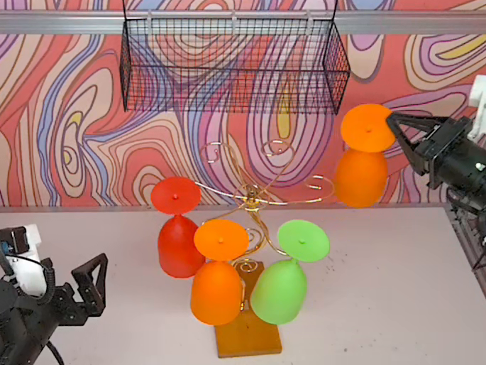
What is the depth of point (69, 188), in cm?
123.4
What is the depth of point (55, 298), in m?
0.64
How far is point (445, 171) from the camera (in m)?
0.65
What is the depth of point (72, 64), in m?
1.01
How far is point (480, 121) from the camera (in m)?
0.65
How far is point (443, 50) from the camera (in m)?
1.00
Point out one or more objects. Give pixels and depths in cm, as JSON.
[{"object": "red wine glass", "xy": [179, 196], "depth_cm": 78.6}]
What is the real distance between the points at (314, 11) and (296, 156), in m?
0.33
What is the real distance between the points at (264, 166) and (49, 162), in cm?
49.4
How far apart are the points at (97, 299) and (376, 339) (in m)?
0.61
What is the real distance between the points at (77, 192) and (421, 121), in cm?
80.7
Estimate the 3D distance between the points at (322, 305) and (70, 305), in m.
0.60
